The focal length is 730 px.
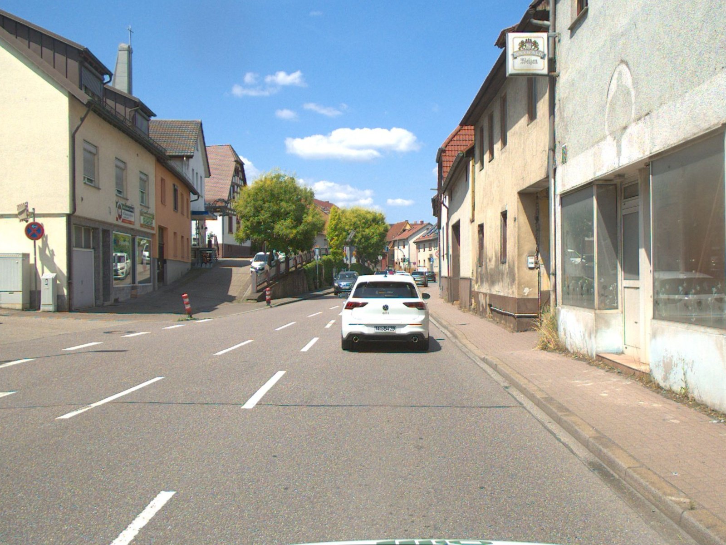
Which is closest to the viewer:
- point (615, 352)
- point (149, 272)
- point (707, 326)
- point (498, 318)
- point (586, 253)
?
point (707, 326)

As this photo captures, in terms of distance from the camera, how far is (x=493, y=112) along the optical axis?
20123 mm

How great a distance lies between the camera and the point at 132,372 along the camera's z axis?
11370 mm

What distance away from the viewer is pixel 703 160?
7.65m

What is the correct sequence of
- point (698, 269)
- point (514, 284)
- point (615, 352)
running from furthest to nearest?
point (514, 284) → point (615, 352) → point (698, 269)

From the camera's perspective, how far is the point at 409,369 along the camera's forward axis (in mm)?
11428

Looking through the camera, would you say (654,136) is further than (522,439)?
Yes

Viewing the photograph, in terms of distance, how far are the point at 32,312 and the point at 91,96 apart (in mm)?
8347

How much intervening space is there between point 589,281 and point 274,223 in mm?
34027

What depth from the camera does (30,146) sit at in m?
25.0

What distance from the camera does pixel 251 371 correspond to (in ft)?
36.5

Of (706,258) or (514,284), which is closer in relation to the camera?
(706,258)

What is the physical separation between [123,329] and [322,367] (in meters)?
11.0

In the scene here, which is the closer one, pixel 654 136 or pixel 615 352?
pixel 654 136

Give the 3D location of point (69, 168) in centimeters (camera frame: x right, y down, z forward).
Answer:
(-986, -332, 2506)

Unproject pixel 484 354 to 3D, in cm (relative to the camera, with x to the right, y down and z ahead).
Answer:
(220, 142, 1316)

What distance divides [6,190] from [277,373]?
1826 cm

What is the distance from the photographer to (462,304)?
27.8 m

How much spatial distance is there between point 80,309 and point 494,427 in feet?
75.1

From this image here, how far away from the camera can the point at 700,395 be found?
7.31 m

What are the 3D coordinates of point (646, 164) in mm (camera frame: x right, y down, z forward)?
(3642, -1316, 9245)

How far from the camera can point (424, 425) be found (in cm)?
739

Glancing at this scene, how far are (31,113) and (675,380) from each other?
23.4 metres
